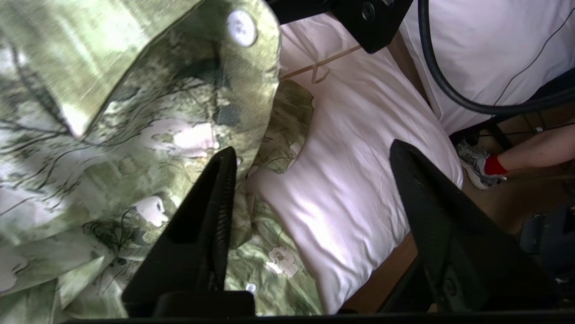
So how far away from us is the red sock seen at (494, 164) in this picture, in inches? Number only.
48.1

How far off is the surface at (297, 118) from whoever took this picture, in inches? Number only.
16.6

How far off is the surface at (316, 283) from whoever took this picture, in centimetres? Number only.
38.6

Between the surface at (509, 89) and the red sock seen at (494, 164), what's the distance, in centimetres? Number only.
43.3

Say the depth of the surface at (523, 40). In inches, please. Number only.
32.8

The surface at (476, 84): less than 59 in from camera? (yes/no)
Yes.

